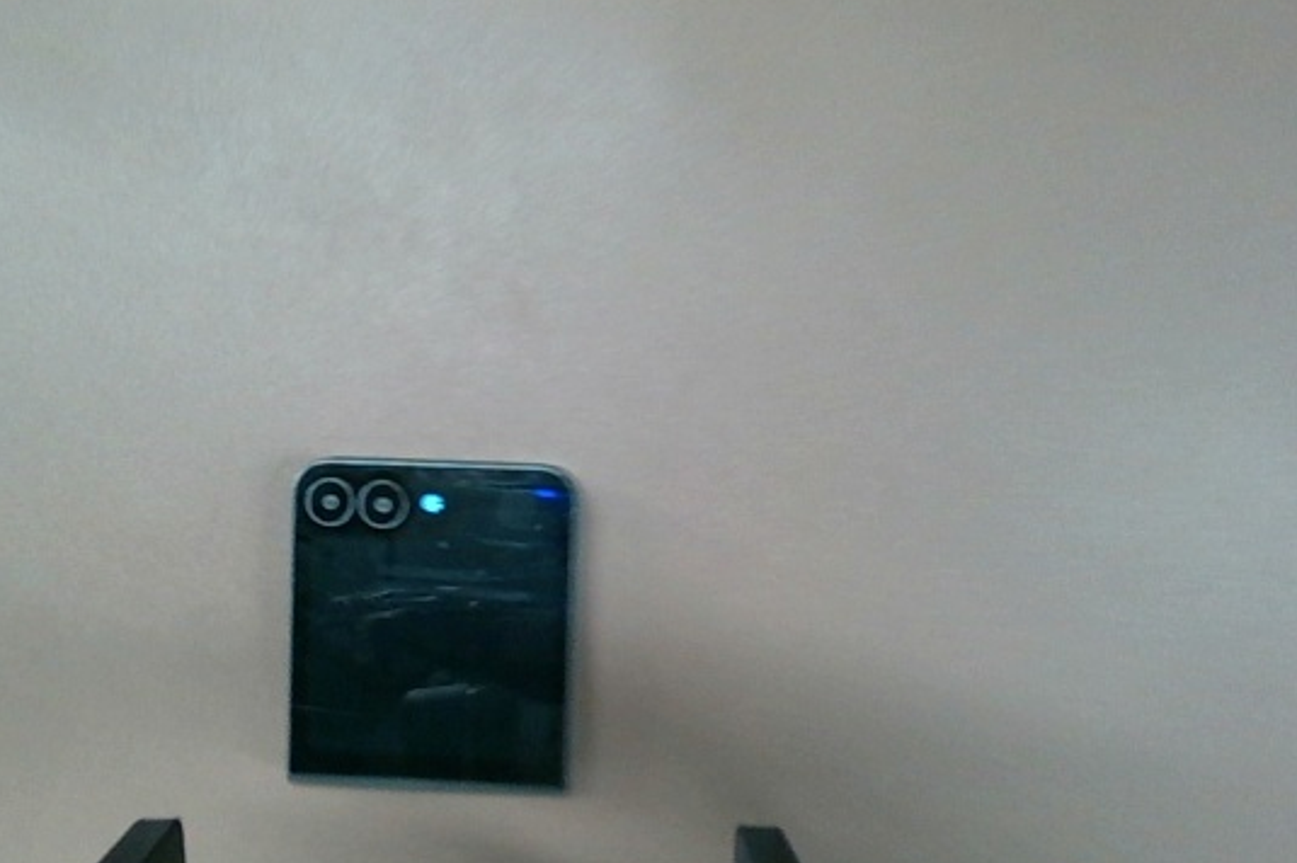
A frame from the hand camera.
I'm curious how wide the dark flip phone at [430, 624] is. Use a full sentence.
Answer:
The real-world width of the dark flip phone at [430, 624] is close to 7.3 centimetres.
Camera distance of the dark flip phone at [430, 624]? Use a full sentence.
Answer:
The dark flip phone at [430, 624] lies at roughly 24.6 centimetres from the camera.
